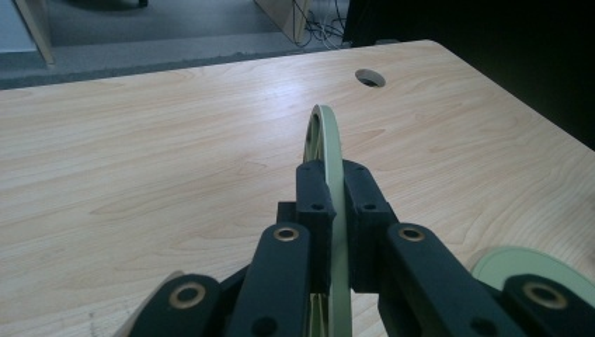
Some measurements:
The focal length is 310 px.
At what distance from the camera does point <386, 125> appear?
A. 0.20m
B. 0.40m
B.
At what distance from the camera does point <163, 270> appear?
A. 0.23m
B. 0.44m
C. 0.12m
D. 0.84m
A.
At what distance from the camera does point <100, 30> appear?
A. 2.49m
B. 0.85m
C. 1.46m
C.
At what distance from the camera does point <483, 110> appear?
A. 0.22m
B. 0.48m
B.
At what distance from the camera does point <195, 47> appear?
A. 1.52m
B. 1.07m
A.
